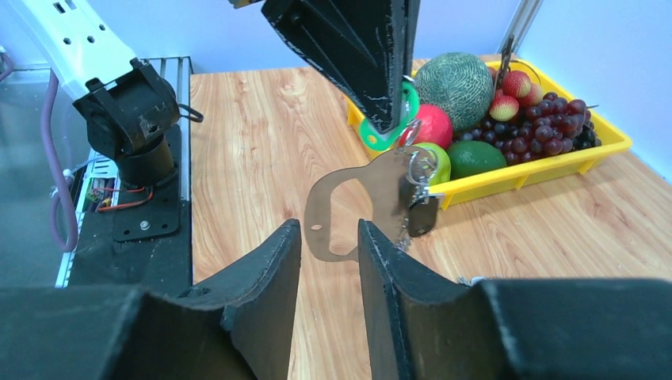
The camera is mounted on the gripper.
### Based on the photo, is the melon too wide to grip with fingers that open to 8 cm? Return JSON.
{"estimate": true}

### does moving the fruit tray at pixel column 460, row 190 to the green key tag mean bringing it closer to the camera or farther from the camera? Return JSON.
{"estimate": "closer"}

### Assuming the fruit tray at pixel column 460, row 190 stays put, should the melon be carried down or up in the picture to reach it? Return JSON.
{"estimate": "down"}

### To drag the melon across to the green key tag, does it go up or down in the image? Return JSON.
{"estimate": "down"}

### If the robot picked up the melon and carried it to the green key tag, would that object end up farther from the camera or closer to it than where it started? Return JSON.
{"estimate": "closer"}

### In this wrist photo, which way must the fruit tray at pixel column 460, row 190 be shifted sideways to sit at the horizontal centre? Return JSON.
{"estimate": "left"}

